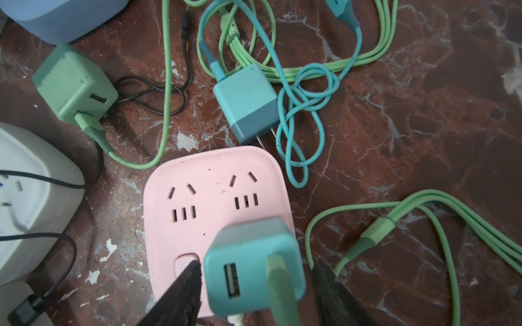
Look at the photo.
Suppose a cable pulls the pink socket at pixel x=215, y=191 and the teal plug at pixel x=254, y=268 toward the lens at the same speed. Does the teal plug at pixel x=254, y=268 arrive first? yes
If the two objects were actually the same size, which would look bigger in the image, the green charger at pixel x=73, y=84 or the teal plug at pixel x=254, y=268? the teal plug
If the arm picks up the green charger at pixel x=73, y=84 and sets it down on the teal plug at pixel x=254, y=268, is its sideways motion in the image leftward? no
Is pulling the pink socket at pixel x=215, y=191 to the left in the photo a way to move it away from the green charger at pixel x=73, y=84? no
